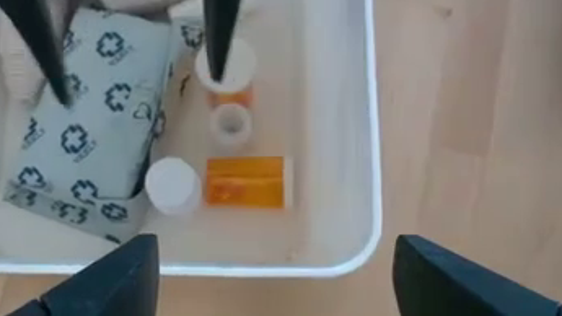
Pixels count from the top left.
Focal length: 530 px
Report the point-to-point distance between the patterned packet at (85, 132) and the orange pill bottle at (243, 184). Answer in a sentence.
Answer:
The distance is about 13.6cm.
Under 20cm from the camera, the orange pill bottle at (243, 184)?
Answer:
no
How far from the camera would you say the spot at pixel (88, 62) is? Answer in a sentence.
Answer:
That's 42.8cm.
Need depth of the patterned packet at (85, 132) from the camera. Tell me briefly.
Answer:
Roughly 41.4cm.
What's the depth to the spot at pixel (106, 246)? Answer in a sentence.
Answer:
I'd estimate 42.2cm.
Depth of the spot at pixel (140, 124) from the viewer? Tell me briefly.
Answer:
About 41.9cm from the camera.
